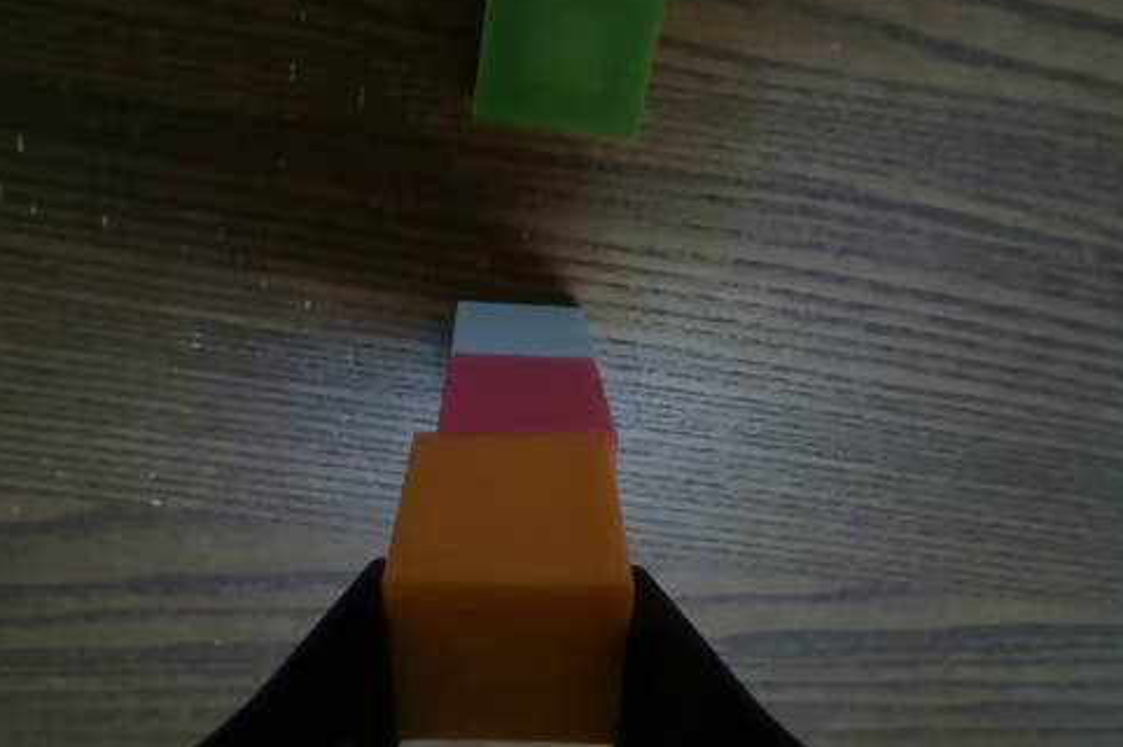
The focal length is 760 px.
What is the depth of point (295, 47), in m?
0.137
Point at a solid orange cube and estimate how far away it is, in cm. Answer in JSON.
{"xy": [505, 573], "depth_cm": 7.9}
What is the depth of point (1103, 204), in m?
0.150
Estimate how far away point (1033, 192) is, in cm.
14.9
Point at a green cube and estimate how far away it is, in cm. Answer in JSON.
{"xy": [573, 22], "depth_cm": 11.2}
